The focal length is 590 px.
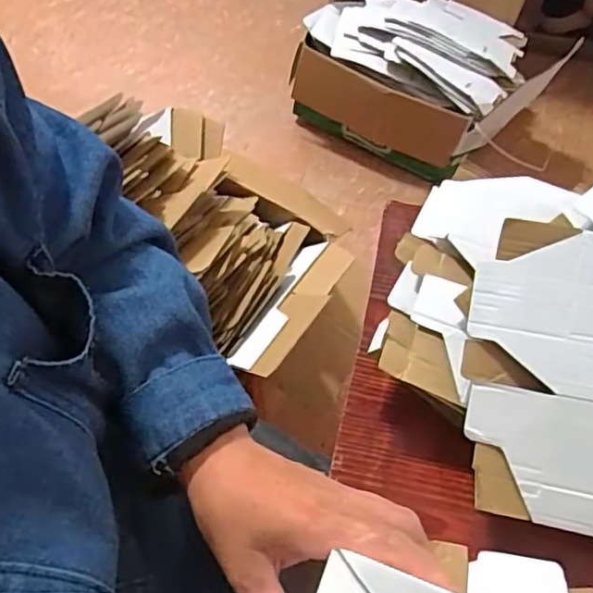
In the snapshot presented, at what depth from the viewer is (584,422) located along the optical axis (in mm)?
381

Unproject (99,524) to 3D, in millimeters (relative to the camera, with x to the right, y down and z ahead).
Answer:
(-98, 113, 300)

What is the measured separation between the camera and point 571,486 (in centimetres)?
38.8

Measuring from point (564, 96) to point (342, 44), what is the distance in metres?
0.679

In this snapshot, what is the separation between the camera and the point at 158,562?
41.1 centimetres

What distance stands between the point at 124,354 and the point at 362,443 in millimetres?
200

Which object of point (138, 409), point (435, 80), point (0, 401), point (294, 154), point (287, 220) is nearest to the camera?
point (0, 401)

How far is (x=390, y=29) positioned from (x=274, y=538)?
112.7 centimetres

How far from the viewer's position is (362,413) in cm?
46.6

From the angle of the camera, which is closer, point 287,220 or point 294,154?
point 287,220

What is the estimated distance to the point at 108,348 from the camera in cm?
35.5

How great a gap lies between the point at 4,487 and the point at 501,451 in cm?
30.0

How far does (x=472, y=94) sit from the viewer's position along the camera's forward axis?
46.52 inches

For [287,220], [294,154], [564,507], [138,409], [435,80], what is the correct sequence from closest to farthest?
1. [138,409]
2. [564,507]
3. [287,220]
4. [435,80]
5. [294,154]

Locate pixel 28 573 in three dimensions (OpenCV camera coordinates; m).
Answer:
(-0.116, 0.120, 0.263)

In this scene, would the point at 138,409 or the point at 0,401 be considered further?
the point at 138,409

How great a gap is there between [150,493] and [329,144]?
1095mm

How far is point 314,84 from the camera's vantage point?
126.1 cm

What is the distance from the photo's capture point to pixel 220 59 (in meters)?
1.479

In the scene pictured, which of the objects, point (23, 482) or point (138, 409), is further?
point (138, 409)

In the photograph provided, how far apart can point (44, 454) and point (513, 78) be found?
1.248 m

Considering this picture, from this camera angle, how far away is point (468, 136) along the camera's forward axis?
118.7 cm

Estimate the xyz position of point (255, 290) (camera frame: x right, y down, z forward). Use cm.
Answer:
(-5.2, -0.9, 75.7)
